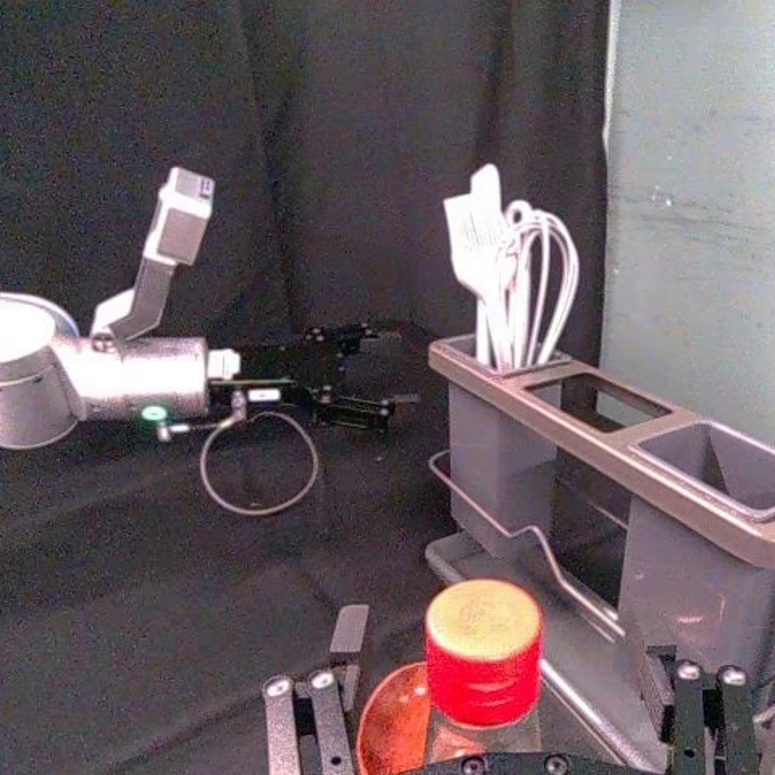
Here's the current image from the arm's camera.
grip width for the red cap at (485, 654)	0.028 m
